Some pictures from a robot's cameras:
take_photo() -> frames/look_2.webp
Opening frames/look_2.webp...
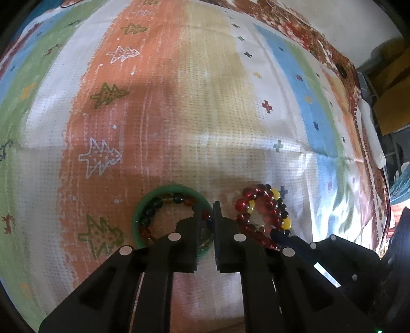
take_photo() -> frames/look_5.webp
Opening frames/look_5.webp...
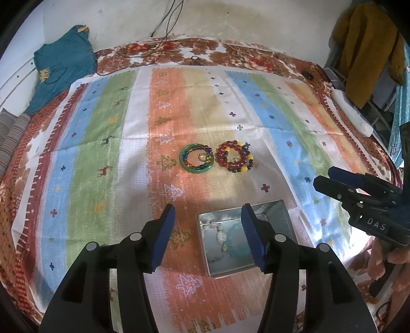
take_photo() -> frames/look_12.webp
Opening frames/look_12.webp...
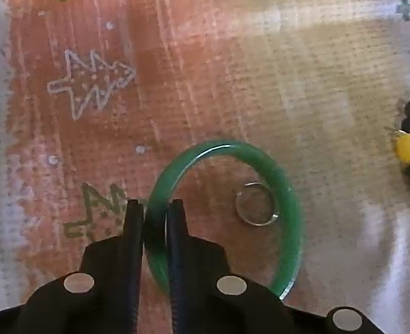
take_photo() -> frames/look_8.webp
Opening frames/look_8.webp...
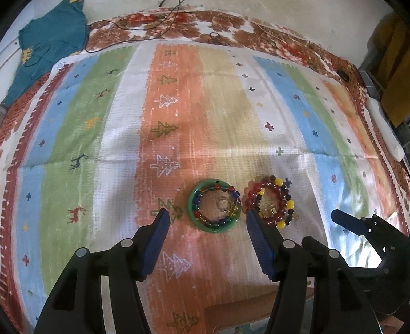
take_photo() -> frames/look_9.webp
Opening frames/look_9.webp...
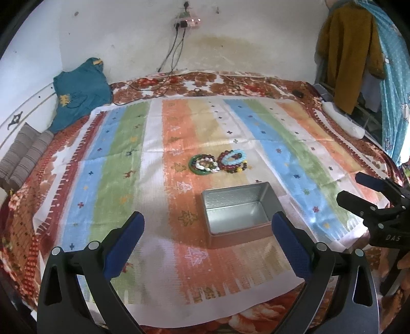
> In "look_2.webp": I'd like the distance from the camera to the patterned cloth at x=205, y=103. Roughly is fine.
In camera coordinates, the patterned cloth at x=205, y=103 has a depth of 16 cm.
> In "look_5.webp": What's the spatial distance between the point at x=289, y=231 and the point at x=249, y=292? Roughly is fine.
Between the point at x=289, y=231 and the point at x=249, y=292, the distance is 12 cm.
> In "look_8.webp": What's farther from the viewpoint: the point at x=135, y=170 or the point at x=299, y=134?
Between the point at x=135, y=170 and the point at x=299, y=134, the object deeper in the scene is the point at x=299, y=134.
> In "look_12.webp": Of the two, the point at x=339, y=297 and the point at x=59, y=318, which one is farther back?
Between the point at x=339, y=297 and the point at x=59, y=318, the one lying at greater depth is the point at x=339, y=297.
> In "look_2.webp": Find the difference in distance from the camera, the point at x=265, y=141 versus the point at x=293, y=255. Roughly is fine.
Compared with the point at x=293, y=255, the point at x=265, y=141 is farther from the lens by 11 cm.
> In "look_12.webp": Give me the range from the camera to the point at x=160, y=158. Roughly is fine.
The point at x=160, y=158 appears at a camera distance of 16 cm.
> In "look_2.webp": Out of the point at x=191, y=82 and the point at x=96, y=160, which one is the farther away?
Given the point at x=191, y=82 and the point at x=96, y=160, the farther one from the lens is the point at x=191, y=82.
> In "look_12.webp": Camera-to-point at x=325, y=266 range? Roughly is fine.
The photo places the point at x=325, y=266 at a depth of 16 cm.
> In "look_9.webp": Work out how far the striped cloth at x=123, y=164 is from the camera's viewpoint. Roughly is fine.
The striped cloth at x=123, y=164 has a depth from the camera of 40 cm.
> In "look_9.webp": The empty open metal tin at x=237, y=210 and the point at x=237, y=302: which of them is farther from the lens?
As for the empty open metal tin at x=237, y=210 and the point at x=237, y=302, the farther away is the empty open metal tin at x=237, y=210.
